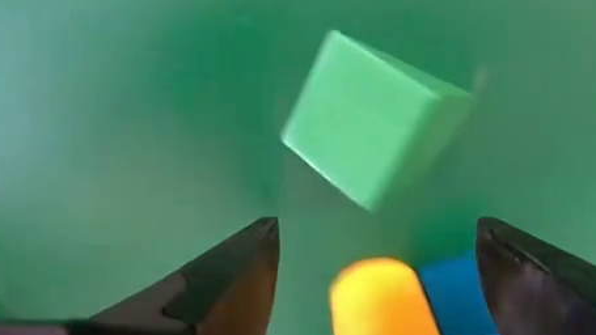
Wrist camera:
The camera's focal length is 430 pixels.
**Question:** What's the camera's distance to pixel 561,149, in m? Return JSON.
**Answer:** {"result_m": 0.119}

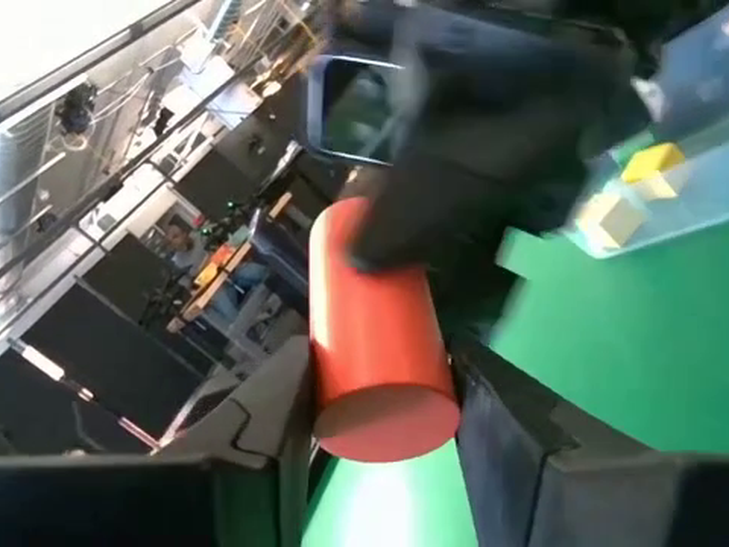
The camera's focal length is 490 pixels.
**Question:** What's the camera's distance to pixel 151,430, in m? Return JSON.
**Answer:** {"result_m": 3.377}

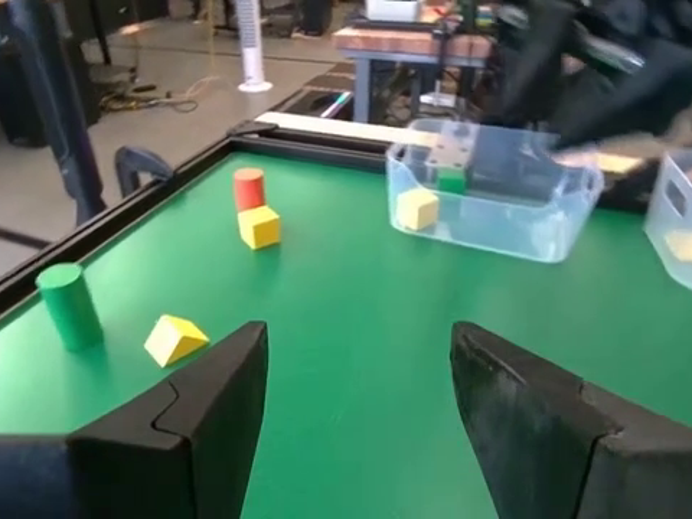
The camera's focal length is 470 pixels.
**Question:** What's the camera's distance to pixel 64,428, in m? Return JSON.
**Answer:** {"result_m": 0.291}

